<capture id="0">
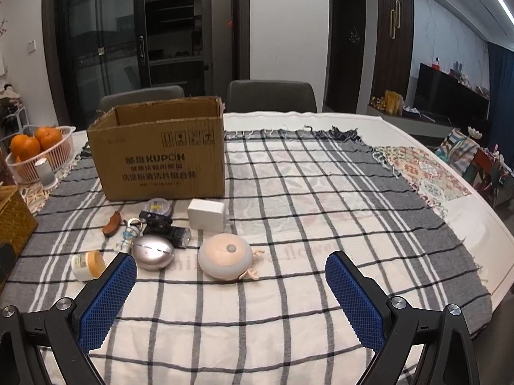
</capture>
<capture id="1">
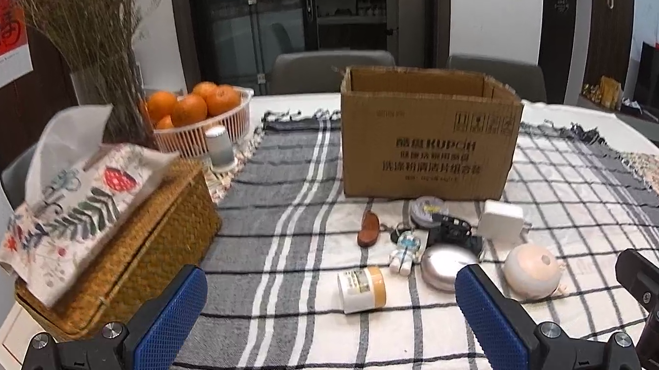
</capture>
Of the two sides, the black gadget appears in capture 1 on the right.
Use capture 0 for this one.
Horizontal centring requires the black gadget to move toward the right.
